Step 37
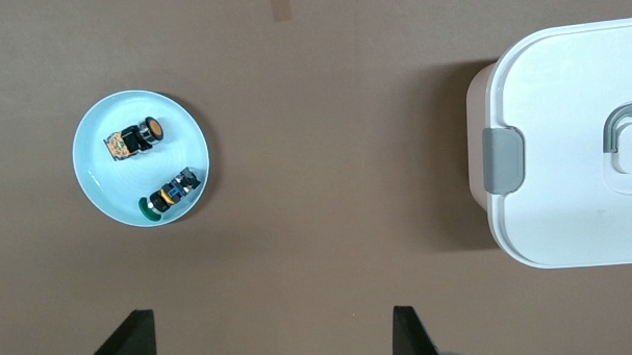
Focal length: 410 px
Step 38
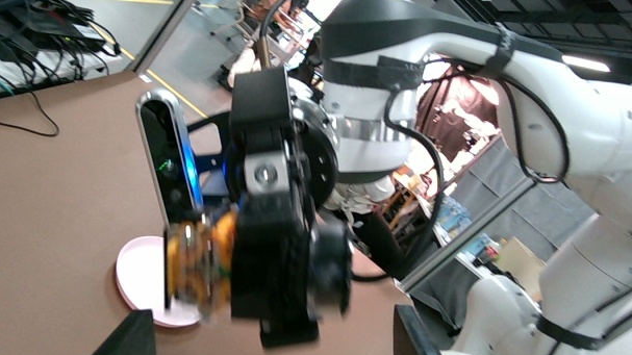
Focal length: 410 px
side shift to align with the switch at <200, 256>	left 4 cm
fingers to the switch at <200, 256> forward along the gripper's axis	5 cm
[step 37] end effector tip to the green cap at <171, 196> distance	39 cm
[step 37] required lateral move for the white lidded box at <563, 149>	right
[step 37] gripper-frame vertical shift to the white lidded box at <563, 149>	up 6 cm
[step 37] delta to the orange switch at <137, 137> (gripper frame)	left 20 cm; up 6 cm; forward 36 cm
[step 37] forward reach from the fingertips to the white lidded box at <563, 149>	22 cm
